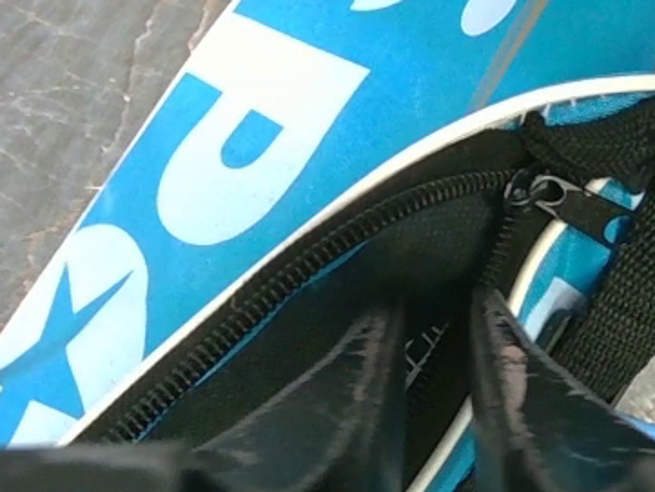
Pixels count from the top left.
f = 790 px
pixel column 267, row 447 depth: 0.081 metres
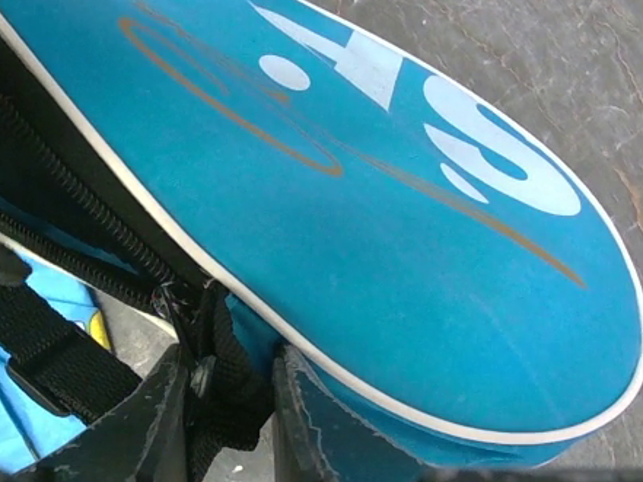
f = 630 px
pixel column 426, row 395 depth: 0.154 metres
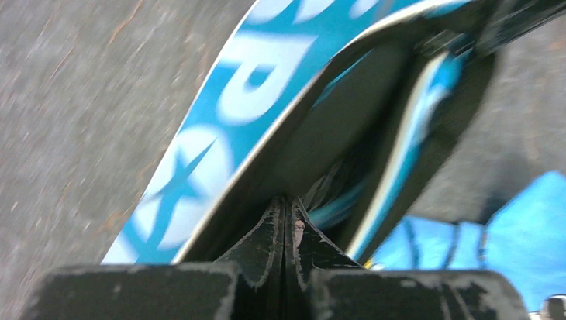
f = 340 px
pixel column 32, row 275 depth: 0.289 metres
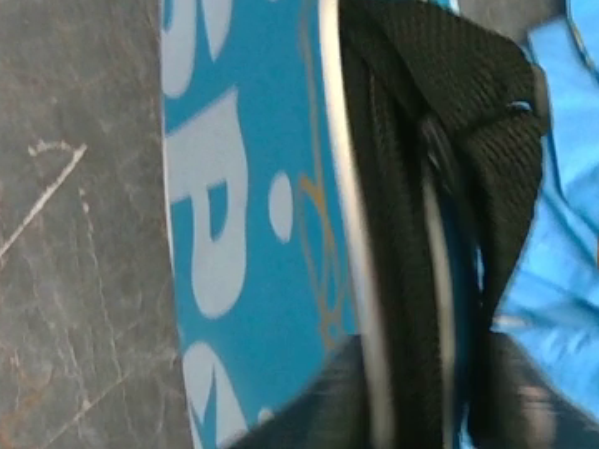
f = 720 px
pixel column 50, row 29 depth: 0.358 metres
